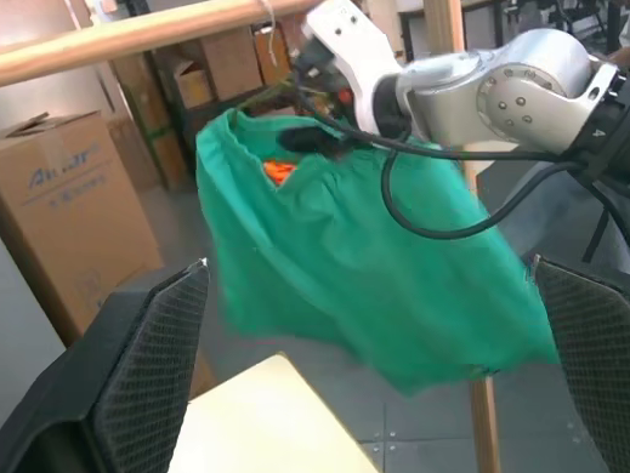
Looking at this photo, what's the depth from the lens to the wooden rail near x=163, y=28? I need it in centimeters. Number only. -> 38.4
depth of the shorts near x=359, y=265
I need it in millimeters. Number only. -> 440
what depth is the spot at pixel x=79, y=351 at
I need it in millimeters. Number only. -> 69
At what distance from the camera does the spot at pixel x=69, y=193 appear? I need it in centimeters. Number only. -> 102.5
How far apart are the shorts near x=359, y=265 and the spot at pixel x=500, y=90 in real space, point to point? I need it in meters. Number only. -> 0.216
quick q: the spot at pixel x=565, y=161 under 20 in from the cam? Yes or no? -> Yes.
